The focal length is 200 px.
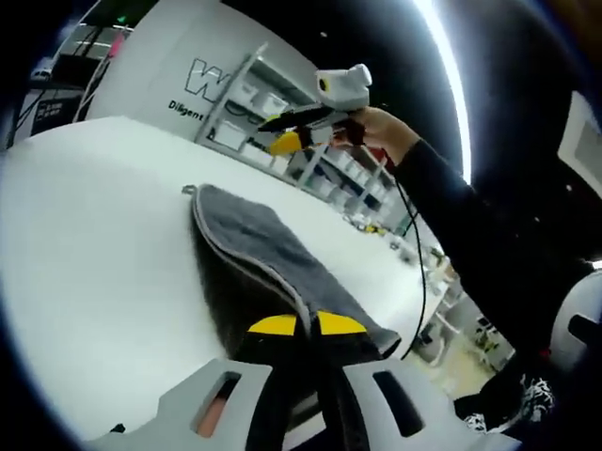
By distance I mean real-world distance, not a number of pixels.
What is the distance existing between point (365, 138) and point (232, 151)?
2376 millimetres

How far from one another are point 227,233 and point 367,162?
12.865ft

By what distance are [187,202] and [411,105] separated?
3.66 m

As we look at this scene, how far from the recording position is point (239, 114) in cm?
244.3

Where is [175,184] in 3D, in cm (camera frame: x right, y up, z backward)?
(-24.5, 7.6, -31.5)

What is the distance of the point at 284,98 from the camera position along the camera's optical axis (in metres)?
2.61

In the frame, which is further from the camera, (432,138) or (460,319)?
(432,138)

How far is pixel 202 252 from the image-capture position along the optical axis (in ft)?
0.67

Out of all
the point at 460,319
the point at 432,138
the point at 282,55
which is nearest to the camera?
the point at 460,319

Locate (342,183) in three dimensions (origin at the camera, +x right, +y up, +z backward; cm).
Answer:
(82.4, 89.7, -424.7)

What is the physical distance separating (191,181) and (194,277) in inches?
11.73

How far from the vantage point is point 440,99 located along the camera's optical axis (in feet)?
6.42

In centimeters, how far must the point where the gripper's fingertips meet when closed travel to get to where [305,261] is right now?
14.2

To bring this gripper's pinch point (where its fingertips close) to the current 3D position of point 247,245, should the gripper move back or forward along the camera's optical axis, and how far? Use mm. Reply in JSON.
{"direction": "forward", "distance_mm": 114}

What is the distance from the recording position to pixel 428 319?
37.8 centimetres

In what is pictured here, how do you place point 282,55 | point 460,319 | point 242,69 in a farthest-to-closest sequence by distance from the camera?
point 282,55 → point 242,69 → point 460,319

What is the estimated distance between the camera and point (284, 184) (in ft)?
4.09

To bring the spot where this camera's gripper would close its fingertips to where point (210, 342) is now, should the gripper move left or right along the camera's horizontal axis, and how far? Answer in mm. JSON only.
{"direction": "left", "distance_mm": 65}

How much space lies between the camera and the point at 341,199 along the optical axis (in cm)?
370.0

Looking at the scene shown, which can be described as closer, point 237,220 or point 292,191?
point 237,220

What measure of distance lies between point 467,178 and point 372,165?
2032mm

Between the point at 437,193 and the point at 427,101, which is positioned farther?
the point at 427,101

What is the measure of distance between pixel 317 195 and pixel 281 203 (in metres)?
2.58

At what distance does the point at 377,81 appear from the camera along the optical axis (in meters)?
2.46

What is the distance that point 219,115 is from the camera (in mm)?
2296

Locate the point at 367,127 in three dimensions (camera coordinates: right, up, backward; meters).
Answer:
(0.104, 0.163, -0.294)

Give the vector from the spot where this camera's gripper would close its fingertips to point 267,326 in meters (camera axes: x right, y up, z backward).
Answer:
(-0.016, 0.001, 0.037)
